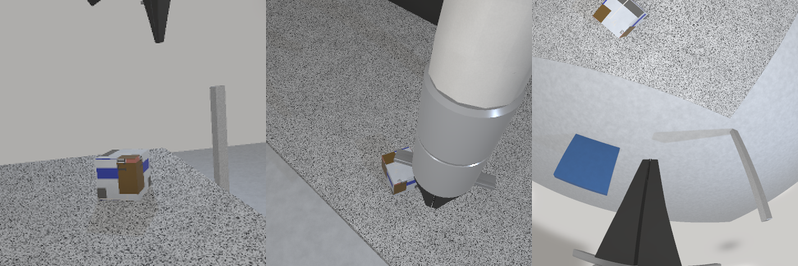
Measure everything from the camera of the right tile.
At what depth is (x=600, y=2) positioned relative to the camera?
0.670ft

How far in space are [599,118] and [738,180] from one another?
2452 mm

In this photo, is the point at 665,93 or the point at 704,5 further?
the point at 665,93

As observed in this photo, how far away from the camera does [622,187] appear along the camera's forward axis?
8.311ft

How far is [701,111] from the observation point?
1409mm

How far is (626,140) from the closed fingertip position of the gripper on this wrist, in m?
1.65

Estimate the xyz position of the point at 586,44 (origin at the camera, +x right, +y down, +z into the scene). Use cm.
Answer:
(-19.2, -21.0, 27.0)

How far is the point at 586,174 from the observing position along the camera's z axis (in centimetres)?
136.4

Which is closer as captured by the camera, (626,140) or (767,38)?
(767,38)

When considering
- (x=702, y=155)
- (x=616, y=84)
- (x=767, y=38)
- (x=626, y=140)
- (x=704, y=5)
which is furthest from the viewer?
(x=702, y=155)

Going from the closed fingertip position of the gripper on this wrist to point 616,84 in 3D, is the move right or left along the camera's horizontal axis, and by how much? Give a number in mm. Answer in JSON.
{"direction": "left", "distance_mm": 439}

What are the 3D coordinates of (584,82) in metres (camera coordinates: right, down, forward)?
(-0.796, -0.490, 1.215)

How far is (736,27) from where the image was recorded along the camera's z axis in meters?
0.23

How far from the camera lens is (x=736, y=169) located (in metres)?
2.09

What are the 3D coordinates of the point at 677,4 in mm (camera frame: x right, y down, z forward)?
(20, -263, 215)

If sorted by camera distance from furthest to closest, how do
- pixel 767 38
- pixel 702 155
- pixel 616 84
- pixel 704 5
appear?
pixel 702 155 > pixel 616 84 > pixel 767 38 > pixel 704 5

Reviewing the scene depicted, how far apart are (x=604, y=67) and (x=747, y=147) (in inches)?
76.05

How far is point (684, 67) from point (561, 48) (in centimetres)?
32.9

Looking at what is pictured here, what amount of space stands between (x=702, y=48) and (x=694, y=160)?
1758mm

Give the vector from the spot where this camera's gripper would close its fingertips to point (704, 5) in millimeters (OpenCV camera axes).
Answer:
(87, -291, 82)

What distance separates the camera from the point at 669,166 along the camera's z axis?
2028mm

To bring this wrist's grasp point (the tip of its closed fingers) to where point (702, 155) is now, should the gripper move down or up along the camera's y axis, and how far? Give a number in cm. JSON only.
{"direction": "down", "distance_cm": 27.0}

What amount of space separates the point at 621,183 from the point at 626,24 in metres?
2.59

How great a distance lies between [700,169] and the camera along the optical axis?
2.06m

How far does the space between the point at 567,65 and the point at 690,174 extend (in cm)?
215.0

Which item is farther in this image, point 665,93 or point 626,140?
point 626,140

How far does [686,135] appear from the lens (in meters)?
1.63
